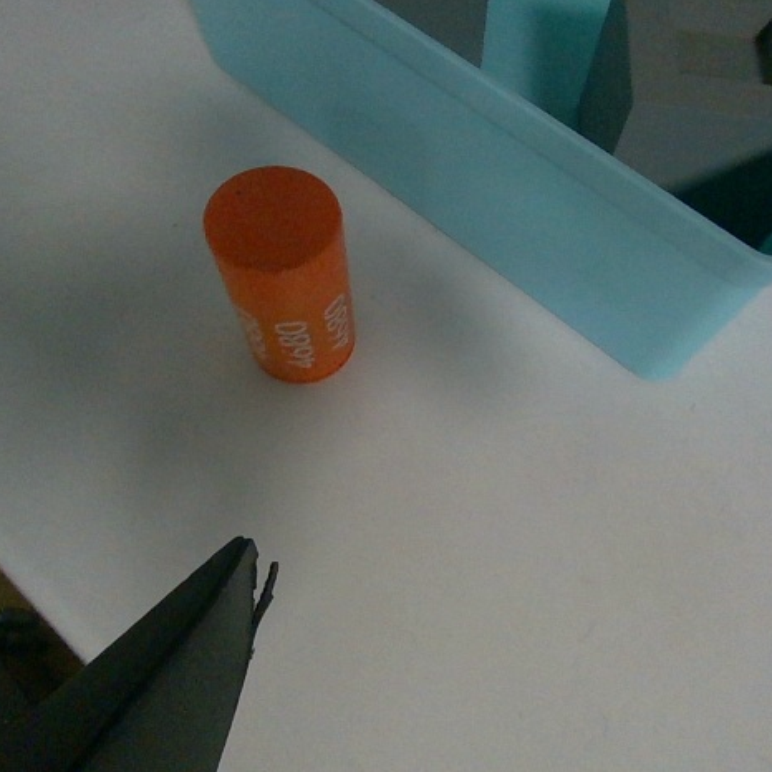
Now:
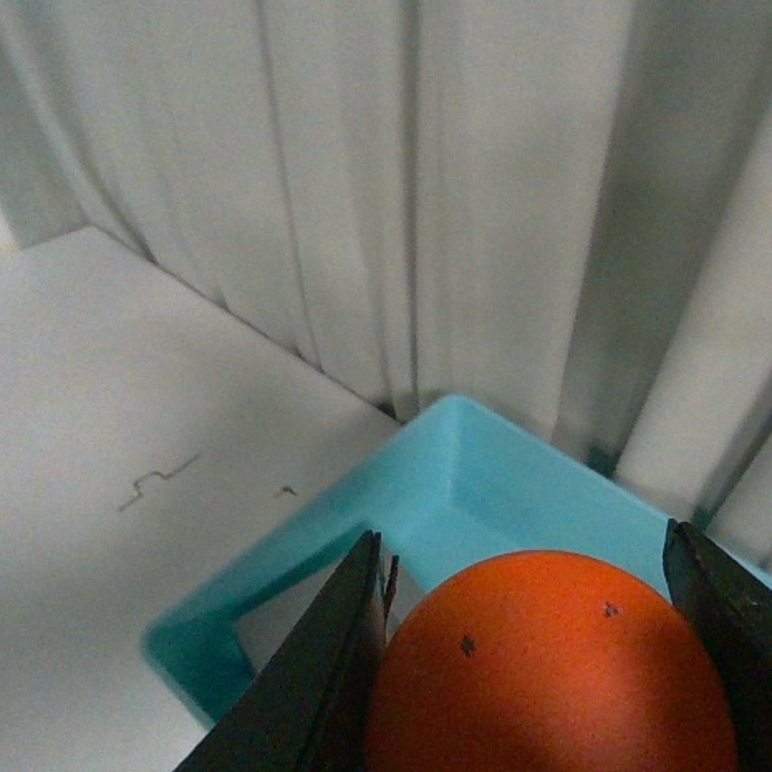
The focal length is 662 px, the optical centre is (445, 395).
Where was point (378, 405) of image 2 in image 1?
out of view
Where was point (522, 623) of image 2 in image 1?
moved
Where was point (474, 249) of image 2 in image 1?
out of view
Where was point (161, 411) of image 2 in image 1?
out of view
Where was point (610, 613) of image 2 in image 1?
moved
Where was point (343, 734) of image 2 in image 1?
on the gripper
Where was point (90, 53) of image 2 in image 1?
out of view
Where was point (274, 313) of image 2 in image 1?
out of view
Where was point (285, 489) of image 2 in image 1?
out of view
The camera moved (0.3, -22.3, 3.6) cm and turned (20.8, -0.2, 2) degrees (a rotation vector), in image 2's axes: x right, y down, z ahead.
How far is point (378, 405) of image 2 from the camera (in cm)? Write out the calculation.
Same point in image 1: out of view, so can't triangulate
Estimated depth ≈ 53.7 cm
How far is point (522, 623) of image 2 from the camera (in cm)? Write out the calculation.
Same point in image 1: it moved, so can't triangulate
Estimated depth ≈ 8.0 cm
